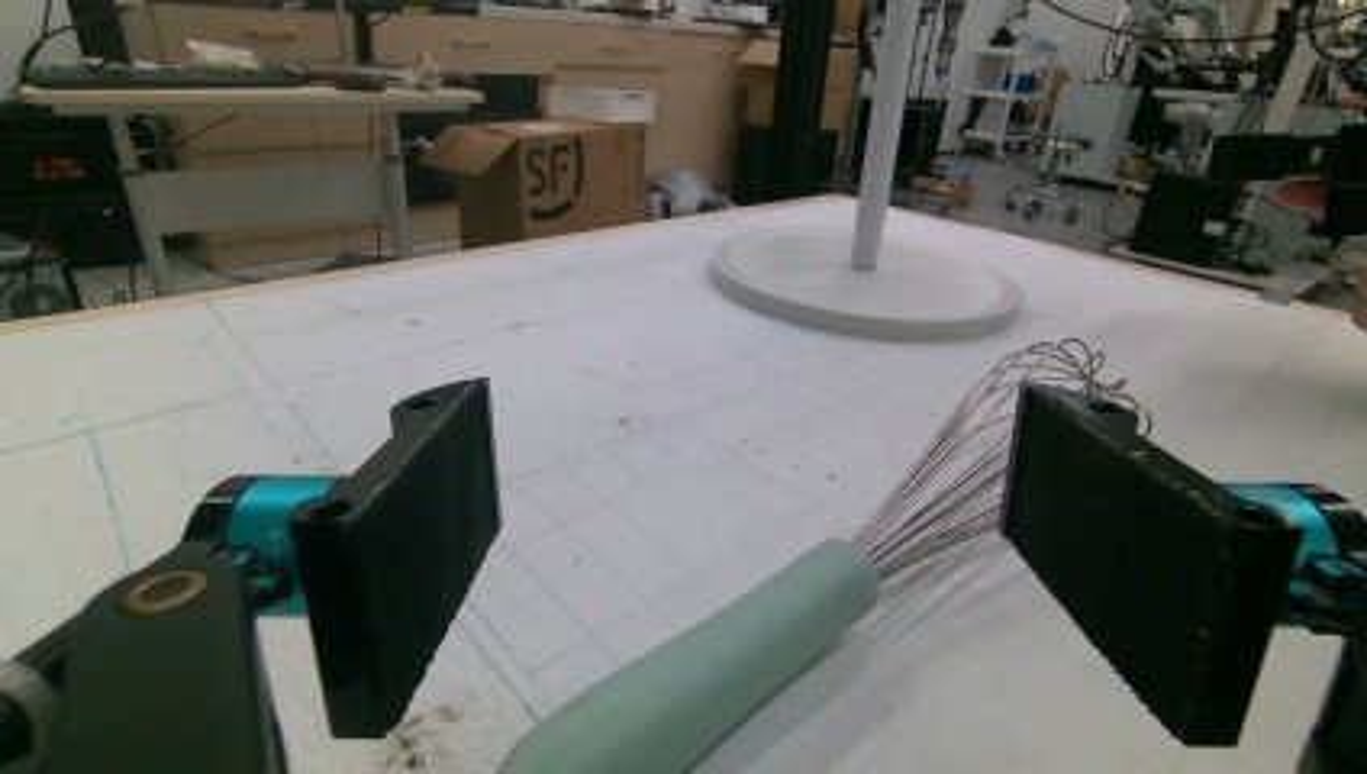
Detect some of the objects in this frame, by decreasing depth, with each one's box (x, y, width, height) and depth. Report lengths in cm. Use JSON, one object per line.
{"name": "wooden drawer cabinet", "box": [658, 32, 90, 158], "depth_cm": 319.0}
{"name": "brown cardboard box", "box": [738, 39, 120, 93], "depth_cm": 318.7}
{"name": "wooden drawer cabinet", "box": [555, 26, 116, 42], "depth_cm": 275.1}
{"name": "wooden drawer cabinet", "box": [374, 16, 190, 58], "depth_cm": 237.7}
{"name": "brown cardboard box", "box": [422, 119, 223, 129], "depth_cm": 181.8}
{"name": "gray desk", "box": [19, 87, 461, 206], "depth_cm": 163.0}
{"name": "black keyboard", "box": [23, 64, 280, 26], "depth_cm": 128.8}
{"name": "white round stand", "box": [709, 3, 313, 336], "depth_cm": 45.8}
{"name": "gray desk", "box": [0, 197, 1367, 577], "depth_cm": 28.8}
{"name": "green handled whisk", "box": [500, 339, 645, 435], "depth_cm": 15.0}

